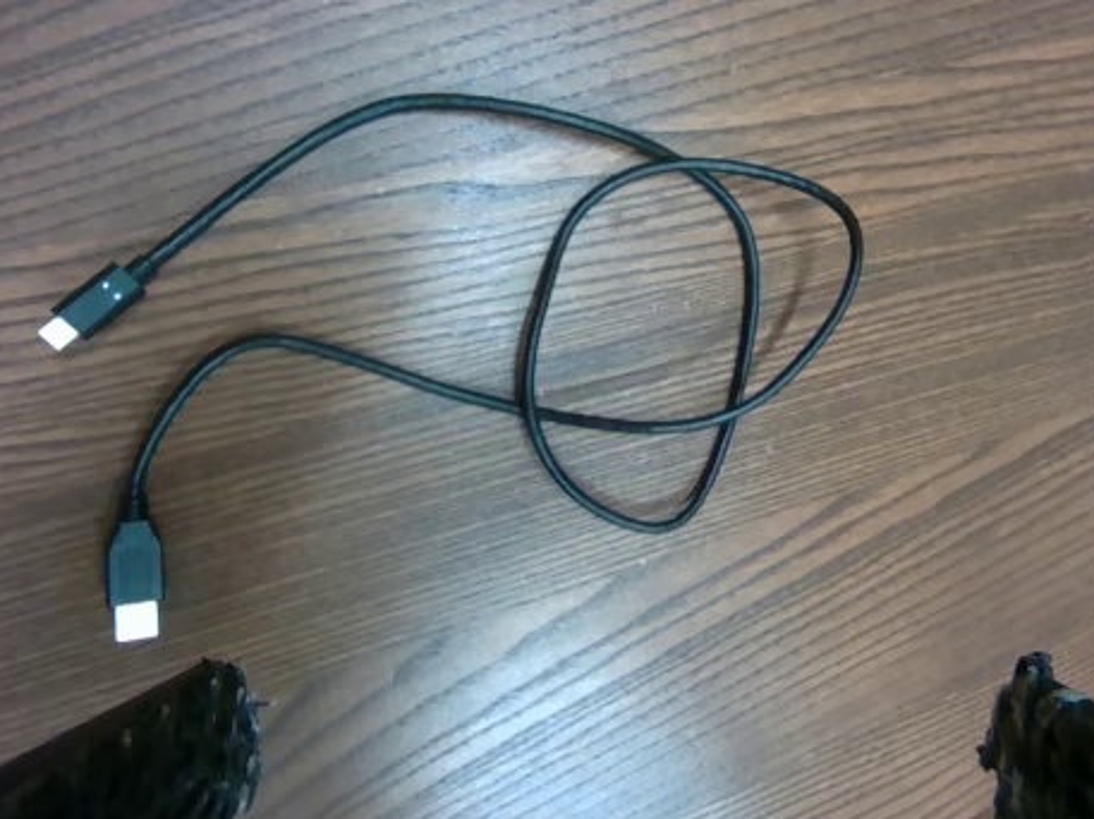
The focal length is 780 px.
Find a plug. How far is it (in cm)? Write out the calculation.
Location: (137, 587)
Edge pixels: (136, 520), (136, 638)
Size in the image = 638 - 520 = 118 px
True size ≈ 3.9 cm
Depth = focal length * true size / size in the image = 780 * 3.9 / 118 = 25.8 cm
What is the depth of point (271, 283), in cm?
25.3
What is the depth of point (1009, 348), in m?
0.347
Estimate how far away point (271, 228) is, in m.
0.250
